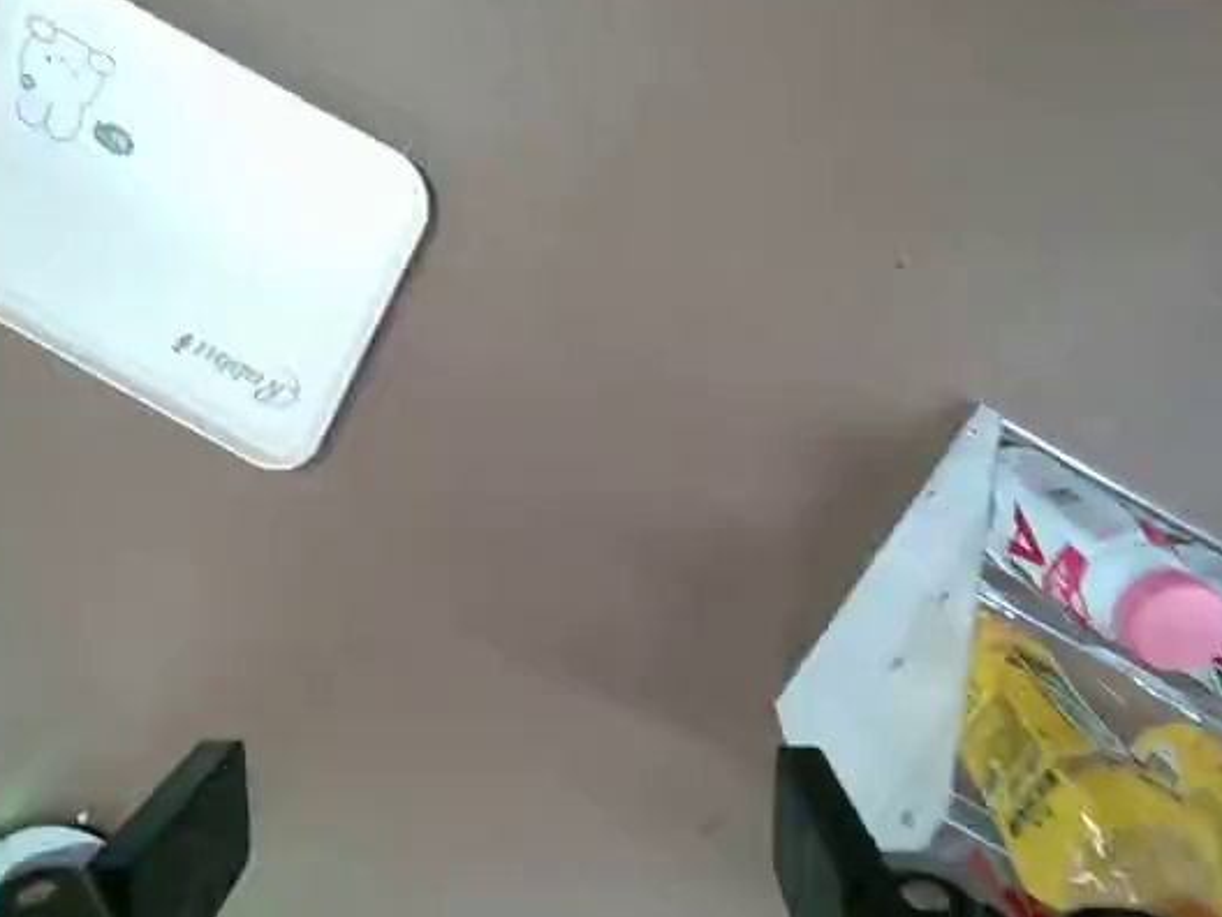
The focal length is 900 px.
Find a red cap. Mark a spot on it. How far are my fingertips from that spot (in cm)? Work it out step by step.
Where the fingertips would meet: at (516, 758), depth ~ 15.6 cm
Red cap: at (1174, 621), depth ~ 36.4 cm
Ahead = object depth - fingertip depth = 36.4 - 15.6 = 20.8 cm
Right of the fingertips ~ 25.8 cm
Down from the fingertips ~ 1.3 cm
Distance = sqrt(ahead**2 + right**2 + down**2) = sqrt(20.8**2 + 25.8**2 + 1.3**2) = 33.2 cm
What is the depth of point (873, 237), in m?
0.528
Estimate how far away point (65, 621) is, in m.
0.642
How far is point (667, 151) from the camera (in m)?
0.528
